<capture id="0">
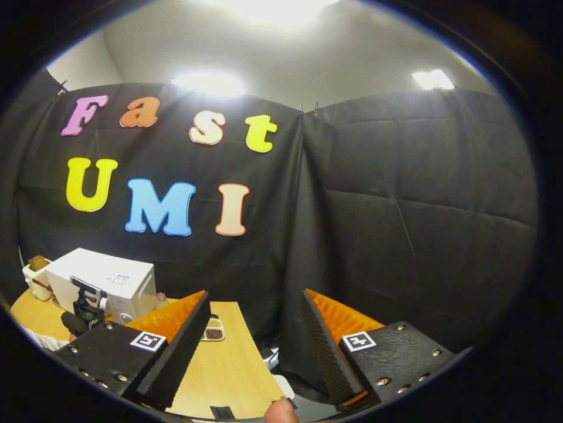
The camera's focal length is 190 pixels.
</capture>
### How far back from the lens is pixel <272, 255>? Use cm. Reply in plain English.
Depth: 98.8 cm.

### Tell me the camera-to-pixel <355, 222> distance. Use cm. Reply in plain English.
Looks like 70.1 cm.

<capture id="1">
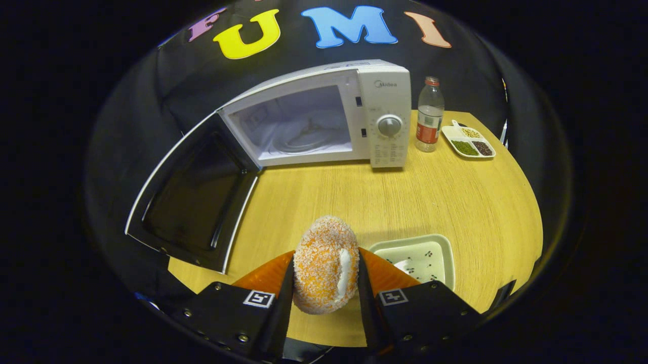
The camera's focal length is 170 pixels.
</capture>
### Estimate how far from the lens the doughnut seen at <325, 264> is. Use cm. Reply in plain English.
Looks like 10.5 cm.

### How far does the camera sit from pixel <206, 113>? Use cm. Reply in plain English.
59.4 cm from the camera.

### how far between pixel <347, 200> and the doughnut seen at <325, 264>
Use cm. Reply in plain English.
Around 22.3 cm, point to point.

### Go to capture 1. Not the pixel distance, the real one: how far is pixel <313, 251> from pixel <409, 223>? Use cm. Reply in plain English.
They're about 21.3 cm apart.

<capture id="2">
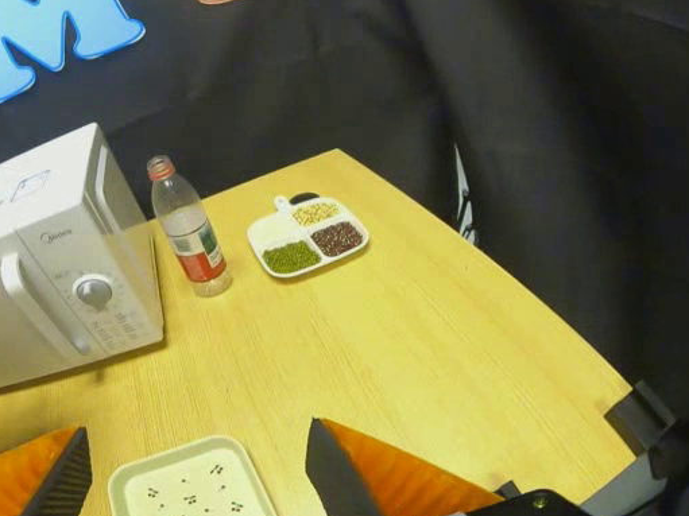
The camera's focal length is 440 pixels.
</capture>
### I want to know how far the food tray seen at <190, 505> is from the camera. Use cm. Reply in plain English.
The depth is 32.4 cm.

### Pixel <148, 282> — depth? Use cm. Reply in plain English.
The camera is 51.4 cm from pixel <148, 282>.

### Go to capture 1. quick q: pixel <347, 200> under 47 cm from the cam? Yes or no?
Yes.

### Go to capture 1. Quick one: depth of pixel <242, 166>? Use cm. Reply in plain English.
Around 39.6 cm.

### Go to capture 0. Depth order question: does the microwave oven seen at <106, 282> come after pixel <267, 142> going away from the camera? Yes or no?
No.

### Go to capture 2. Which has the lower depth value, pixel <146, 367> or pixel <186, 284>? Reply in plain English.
Pixel <146, 367>.

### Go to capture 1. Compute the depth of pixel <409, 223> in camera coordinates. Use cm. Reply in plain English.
Depth: 25.3 cm.

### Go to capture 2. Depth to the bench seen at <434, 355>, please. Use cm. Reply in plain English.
That's 45.0 cm.

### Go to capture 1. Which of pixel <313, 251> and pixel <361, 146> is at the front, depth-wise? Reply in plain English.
Pretty sure it's pixel <313, 251>.

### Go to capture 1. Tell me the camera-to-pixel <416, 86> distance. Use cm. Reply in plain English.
The camera is 43.1 cm from pixel <416, 86>.

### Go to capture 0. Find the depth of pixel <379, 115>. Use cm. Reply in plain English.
65.2 cm.

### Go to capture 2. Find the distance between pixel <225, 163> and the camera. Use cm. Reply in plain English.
Estimated at 78.9 cm.

